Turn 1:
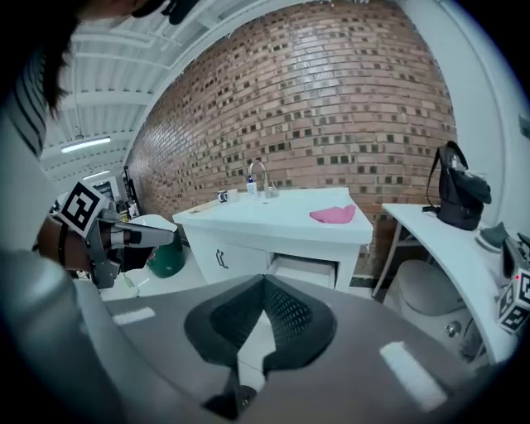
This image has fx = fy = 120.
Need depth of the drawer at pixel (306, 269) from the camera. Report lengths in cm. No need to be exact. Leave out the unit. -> 46
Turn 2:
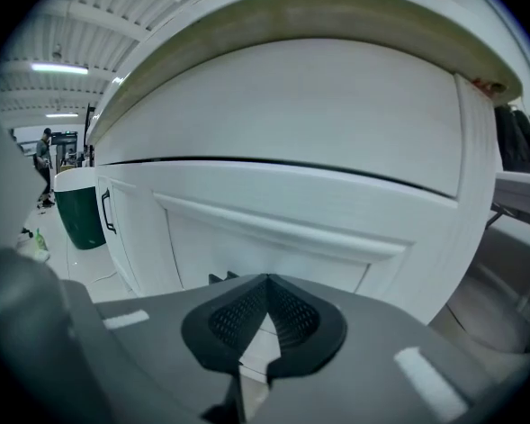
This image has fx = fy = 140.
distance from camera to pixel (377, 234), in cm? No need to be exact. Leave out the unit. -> 7
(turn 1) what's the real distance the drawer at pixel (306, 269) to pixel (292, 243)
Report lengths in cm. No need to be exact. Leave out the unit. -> 14
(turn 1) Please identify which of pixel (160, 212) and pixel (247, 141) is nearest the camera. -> pixel (247, 141)
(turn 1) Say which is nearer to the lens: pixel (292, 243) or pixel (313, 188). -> pixel (292, 243)
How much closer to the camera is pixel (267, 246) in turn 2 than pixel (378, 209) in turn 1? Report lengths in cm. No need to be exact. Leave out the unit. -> 53
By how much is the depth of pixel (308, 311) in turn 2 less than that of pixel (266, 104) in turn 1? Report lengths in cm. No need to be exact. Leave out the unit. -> 64
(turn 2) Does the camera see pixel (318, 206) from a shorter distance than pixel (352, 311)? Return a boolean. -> false
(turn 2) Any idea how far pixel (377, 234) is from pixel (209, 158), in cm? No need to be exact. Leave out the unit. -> 13
